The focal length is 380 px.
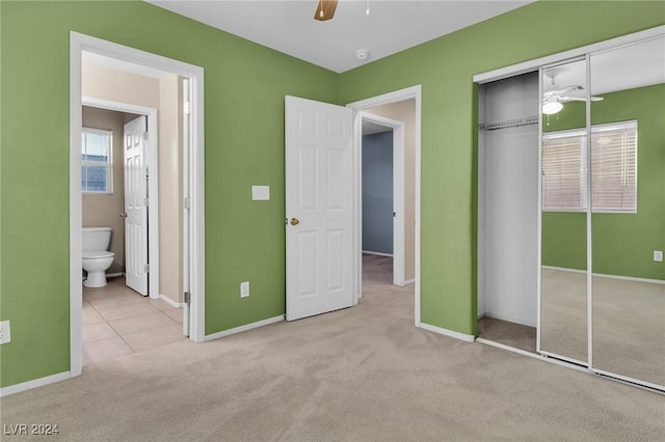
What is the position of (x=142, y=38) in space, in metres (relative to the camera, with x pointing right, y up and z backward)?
(-1.29, 1.24, -2.58)

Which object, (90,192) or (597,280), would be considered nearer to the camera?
(597,280)

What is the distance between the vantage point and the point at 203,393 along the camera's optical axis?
2.14 metres

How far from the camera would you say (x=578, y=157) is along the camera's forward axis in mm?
2439

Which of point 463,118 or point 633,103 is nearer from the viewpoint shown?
point 633,103

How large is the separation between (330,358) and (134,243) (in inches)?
123

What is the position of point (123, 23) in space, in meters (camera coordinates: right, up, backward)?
(-1.37, 1.30, -2.48)

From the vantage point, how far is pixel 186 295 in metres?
2.98

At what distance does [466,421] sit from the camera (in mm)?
1872

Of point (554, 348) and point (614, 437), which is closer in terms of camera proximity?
point (614, 437)

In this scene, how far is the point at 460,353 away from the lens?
2.71 metres

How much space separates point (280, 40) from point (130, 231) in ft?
10.0

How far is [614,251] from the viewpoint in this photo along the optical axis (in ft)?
7.61

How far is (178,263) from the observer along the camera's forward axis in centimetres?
380

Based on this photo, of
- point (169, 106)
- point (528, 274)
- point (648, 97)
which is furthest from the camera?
point (169, 106)

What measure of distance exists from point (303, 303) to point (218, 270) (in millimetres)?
887

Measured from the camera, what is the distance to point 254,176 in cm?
325

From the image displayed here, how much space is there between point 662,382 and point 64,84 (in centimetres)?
390

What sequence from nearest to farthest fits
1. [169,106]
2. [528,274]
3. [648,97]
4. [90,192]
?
[648,97], [528,274], [169,106], [90,192]

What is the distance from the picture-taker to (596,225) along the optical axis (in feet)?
7.76

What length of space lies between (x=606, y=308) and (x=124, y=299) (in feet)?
14.4

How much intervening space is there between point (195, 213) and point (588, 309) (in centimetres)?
279

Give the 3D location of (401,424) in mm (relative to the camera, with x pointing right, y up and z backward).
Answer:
(337, -996, -1851)
